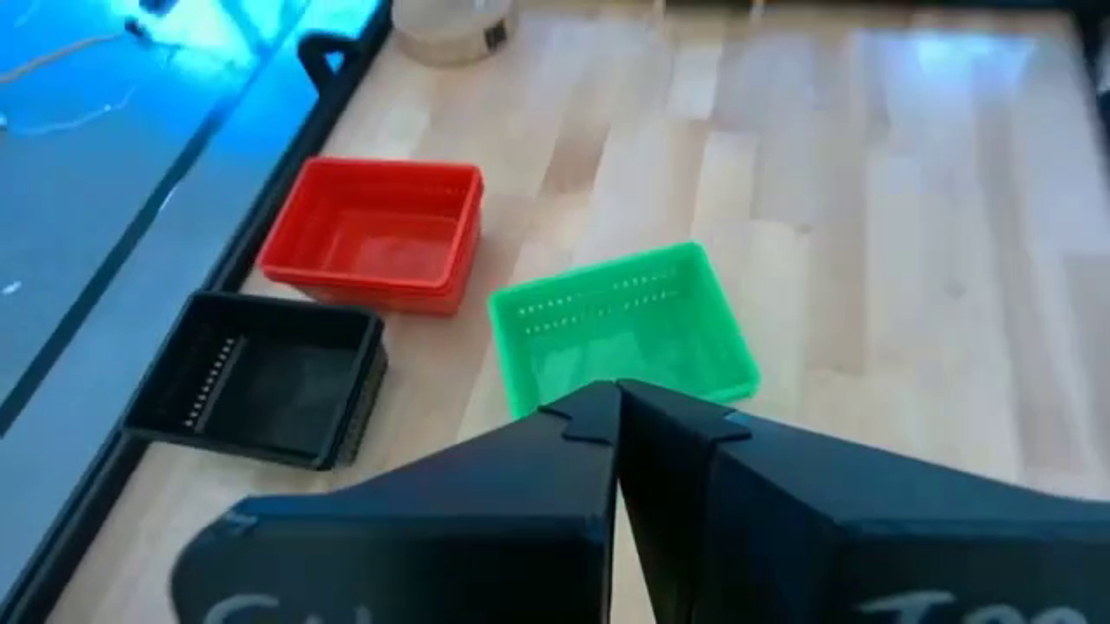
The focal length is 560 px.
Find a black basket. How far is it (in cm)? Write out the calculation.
Position in the image: (267, 371)
Opposite edges: (159, 356), (375, 396)
Span in the image = sqrt((375 - 159)^2 + (396 - 356)^2) = 220 px
Physical span: about 15.2 cm
Depth = focal length * physical span / span in the image = 560 * 15.2 / 220 = 38.7 cm
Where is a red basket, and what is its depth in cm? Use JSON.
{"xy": [372, 243], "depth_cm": 46.6}
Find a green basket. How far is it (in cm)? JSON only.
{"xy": [626, 319], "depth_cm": 40.7}
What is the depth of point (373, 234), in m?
0.47
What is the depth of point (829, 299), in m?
0.41
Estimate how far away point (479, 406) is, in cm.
39.5
